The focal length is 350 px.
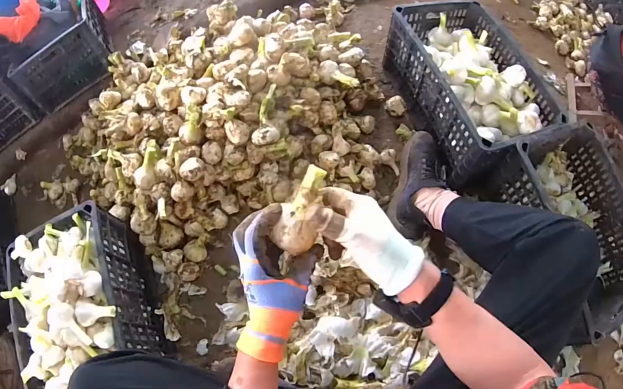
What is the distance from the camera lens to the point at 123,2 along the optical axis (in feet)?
3.48

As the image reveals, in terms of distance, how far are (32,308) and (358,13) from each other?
1249mm

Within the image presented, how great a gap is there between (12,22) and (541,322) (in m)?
1.38

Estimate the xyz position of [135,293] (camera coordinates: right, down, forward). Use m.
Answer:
(-0.354, 0.199, 0.615)

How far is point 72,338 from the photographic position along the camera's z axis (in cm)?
44.4

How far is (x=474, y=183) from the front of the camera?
0.80 metres

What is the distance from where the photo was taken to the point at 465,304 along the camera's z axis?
1.060 ft

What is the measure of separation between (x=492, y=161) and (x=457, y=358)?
1.724 ft

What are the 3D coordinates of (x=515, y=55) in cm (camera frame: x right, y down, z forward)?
(54.2, -36.7, 73.8)

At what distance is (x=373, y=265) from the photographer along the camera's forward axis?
1.122 ft

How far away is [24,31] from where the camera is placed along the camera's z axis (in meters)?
0.65

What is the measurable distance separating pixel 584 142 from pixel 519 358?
0.68 m

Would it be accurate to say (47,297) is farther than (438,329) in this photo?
Yes

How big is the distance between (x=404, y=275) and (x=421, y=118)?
0.62 metres

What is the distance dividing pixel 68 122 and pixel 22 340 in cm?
68.6

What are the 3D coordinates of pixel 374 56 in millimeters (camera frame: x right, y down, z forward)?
(196, -415, 978)

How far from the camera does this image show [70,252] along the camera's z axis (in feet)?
1.57

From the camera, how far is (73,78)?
0.79 m

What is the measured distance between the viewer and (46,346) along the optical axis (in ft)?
1.35
